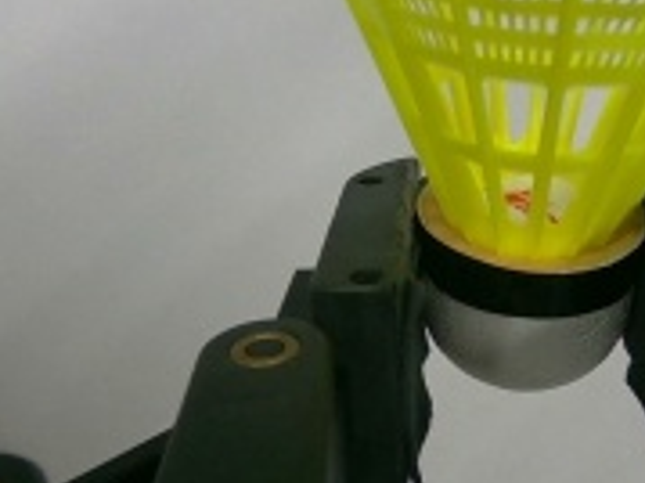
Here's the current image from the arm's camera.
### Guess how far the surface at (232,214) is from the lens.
around 22.7 cm

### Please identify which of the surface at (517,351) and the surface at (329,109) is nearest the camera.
the surface at (517,351)

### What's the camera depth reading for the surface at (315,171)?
around 22.8 cm

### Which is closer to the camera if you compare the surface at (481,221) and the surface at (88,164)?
the surface at (481,221)

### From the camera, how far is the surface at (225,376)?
around 7.5 cm

